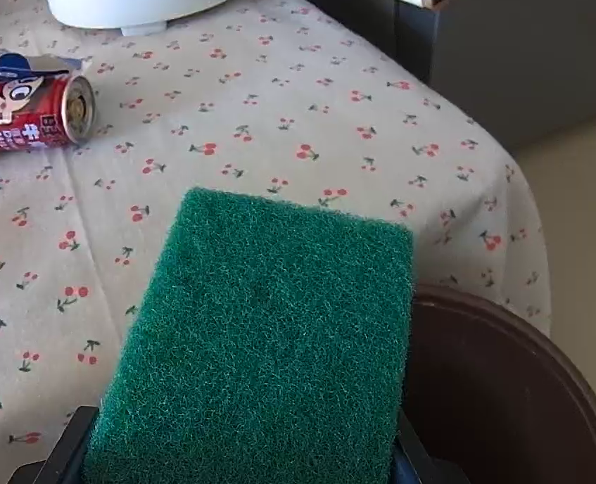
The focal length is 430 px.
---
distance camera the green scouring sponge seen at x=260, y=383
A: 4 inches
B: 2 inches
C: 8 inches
A
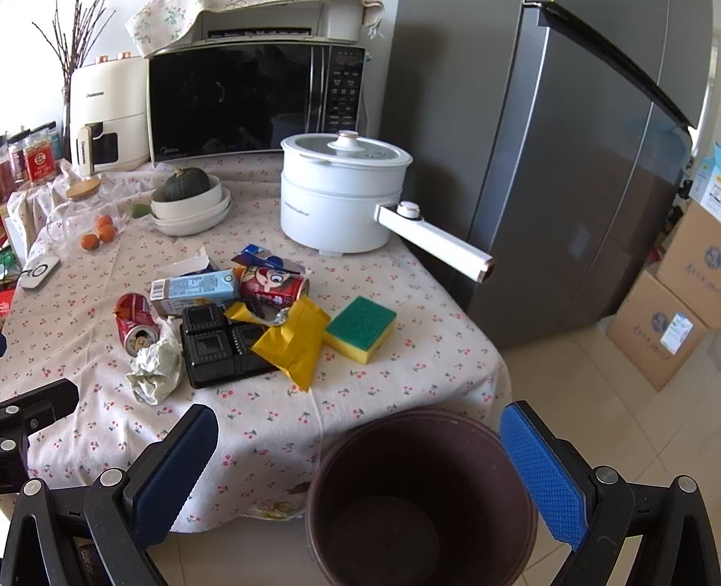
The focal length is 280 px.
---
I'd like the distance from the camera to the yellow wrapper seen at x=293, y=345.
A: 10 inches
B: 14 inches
B
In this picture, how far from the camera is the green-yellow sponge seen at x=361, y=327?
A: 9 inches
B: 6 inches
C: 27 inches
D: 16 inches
D
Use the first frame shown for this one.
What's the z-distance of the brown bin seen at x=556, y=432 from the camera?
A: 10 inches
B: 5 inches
A
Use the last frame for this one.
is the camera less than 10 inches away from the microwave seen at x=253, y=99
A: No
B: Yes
A
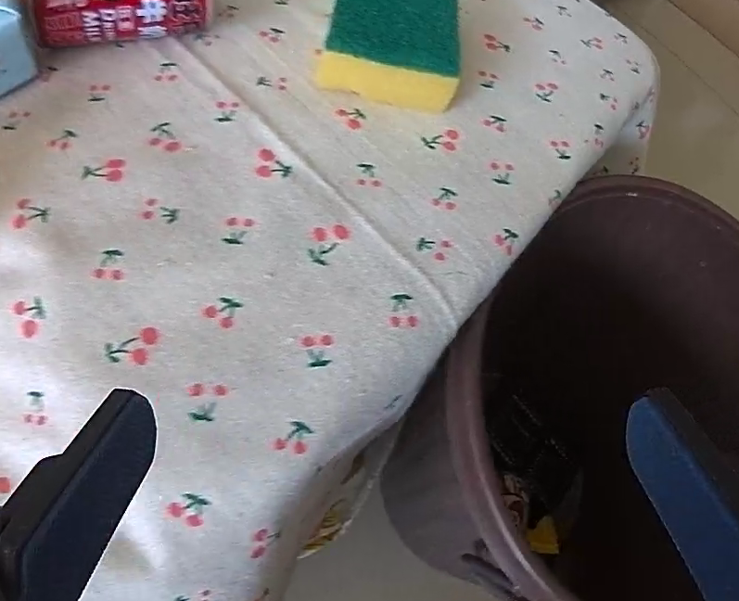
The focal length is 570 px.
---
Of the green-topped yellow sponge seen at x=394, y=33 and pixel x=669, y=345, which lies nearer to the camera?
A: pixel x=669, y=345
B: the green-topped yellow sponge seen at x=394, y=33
B
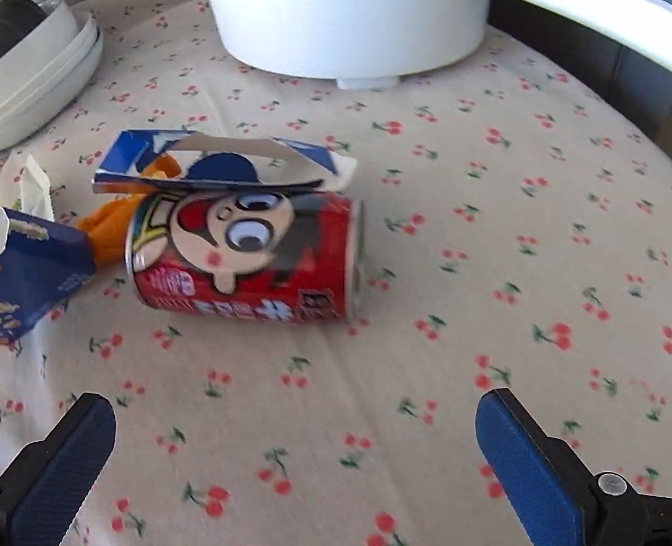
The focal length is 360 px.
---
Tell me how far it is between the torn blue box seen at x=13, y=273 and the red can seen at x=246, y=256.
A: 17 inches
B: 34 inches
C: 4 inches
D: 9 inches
C
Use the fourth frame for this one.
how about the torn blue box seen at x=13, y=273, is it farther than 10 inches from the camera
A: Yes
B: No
B
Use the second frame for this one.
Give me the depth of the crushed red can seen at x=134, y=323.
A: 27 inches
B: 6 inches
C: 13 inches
C
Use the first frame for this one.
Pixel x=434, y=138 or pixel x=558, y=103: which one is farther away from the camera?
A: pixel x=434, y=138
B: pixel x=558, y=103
B
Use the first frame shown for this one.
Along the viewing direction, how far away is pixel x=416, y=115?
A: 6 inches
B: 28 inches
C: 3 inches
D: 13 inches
D
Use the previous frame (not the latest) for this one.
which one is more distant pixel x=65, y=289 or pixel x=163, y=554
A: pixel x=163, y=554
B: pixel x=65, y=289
B
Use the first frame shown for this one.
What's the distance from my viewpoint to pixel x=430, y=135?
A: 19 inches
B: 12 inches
B
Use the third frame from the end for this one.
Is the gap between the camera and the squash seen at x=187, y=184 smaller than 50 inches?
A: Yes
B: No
A
